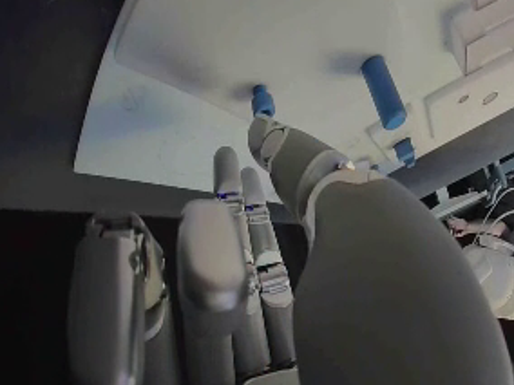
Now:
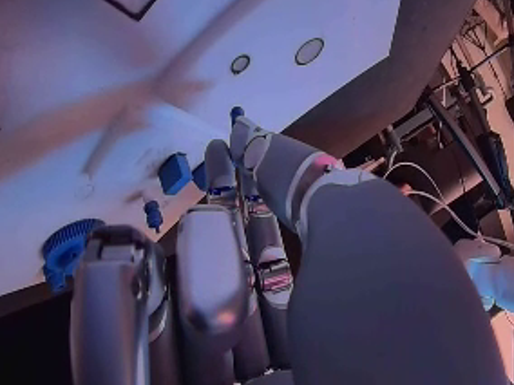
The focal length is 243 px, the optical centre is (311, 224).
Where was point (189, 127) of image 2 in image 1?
[423, 124]
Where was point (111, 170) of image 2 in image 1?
[382, 134]
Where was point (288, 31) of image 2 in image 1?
[486, 87]
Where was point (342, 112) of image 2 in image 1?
[482, 138]
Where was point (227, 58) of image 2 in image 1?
[460, 94]
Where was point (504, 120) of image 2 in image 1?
out of view
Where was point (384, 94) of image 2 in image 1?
[510, 130]
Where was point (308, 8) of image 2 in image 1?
[498, 77]
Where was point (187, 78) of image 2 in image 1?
[442, 99]
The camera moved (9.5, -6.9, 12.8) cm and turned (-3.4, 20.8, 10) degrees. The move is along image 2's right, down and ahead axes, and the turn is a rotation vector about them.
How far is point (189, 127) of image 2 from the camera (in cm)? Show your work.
Match in image 1: (423, 124)
Lens distortion: too large to triangulate
Depth by eye: about 14.7 cm
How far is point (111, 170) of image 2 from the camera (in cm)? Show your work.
Match in image 1: (382, 134)
Lens distortion: too large to triangulate
Depth by eye: about 12.1 cm
